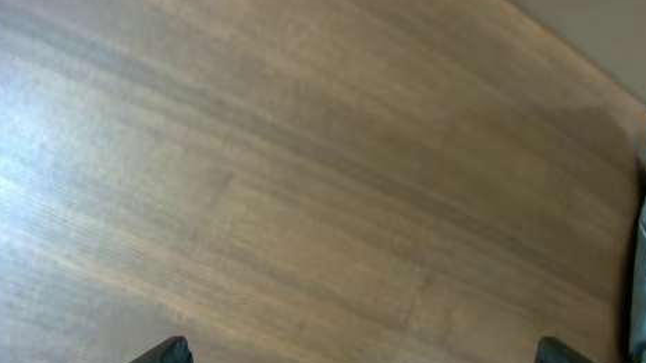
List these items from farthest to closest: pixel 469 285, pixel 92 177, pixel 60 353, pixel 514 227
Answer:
pixel 514 227 → pixel 469 285 → pixel 92 177 → pixel 60 353

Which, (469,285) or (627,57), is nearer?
(469,285)

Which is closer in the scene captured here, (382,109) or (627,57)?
(382,109)

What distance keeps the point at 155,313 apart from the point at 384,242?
0.162 meters

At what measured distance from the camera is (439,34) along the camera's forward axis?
0.394 m

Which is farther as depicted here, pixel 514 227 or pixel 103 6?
pixel 514 227

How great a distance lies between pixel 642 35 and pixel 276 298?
15.76 inches

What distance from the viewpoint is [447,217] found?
0.359 m

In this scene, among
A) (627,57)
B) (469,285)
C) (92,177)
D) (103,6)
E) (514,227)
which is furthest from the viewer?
(627,57)

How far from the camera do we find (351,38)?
1.198ft

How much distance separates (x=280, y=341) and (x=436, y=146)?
195mm

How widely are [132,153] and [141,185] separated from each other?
0.021 m

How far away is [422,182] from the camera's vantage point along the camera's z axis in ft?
1.175

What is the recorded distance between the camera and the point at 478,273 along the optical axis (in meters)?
0.357

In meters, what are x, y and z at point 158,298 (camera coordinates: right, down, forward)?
(-0.100, 0.072, 0.285)

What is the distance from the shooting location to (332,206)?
0.331 metres

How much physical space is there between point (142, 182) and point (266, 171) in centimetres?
7.9

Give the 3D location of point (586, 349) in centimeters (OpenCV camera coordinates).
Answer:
(23.6, 15.1, 37.5)

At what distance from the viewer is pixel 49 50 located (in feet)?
0.974

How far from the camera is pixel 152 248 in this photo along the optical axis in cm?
29.0

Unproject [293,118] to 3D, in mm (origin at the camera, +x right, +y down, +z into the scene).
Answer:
(-21, -45, 336)

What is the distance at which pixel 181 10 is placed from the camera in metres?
0.328

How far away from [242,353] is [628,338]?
0.356 m
